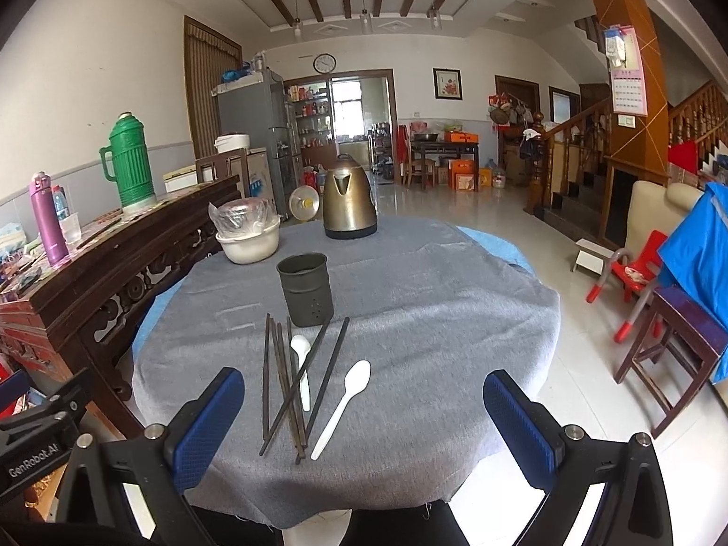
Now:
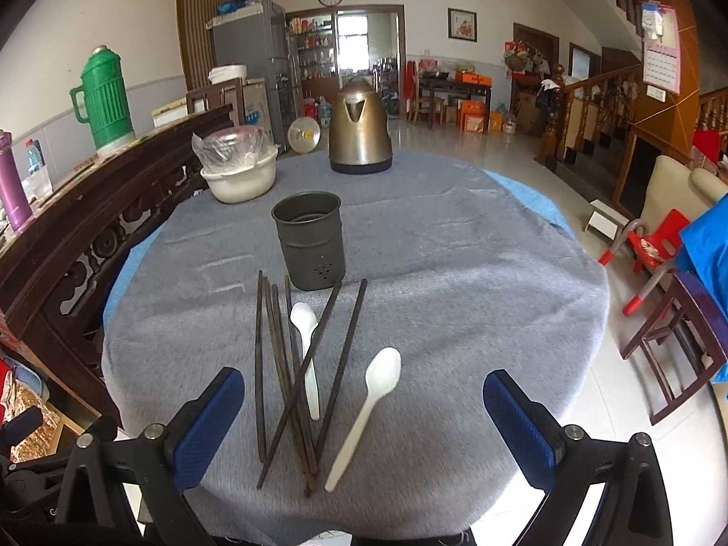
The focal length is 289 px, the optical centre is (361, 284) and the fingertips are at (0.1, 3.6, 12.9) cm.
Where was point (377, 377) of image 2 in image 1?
[353, 381]
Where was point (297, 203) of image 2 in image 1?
[295, 261]
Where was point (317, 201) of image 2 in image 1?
[311, 259]
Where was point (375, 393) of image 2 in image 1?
[350, 392]
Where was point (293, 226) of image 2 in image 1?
[292, 276]
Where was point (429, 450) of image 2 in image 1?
[392, 431]
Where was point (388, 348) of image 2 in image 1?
[361, 361]
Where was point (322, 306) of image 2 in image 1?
[314, 336]
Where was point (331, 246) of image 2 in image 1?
[321, 291]
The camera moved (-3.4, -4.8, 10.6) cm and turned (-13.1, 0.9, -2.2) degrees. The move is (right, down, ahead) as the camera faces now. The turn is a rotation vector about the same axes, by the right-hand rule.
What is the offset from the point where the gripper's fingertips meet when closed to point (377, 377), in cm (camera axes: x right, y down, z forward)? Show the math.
Match in image 1: (353, 381)
Lens distortion: small
Corrected for the turn = (353, 381) rotated by (13.1, -0.9, 2.2) degrees = (347, 311)
Disparity in y = 311 - 377 = -66 px
Pixels from centre = 311 - 284 = 27 px
Depth = (focal length · move down - pixels from centre · move ahead) / disparity = (289 · (-4.8) - 27 · 10.6) / (-66) = (-1387.2 - 286.2) / (-66) = -1673.4 / (-66) = 25.4 cm
Right of the camera ≈ 1.4 cm
Down from the camera ≈ 8.4 cm
From the fingertips = (right, down, depth) - fingertips = (1.4, 8.4, 25.4) - (0.1, 3.6, 12.9) = (1.3, 4.8, 12.5) cm
Would the fingertips close on that exact spot? no
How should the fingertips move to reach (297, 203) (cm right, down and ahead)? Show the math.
Match in image 1: (295, 261)
Lens distortion: too large to triangulate
Depth by eye ≈ 34.5 cm
Right of the camera ≈ -8.0 cm
Down from the camera ≈ -10.2 cm
From the fingertips = (right, down, depth) - fingertips = (-8.0, -10.2, 34.5) - (0.1, 3.6, 12.9) = (-8.1, -13.8, 21.6) cm
Would the fingertips close on that exact spot? no
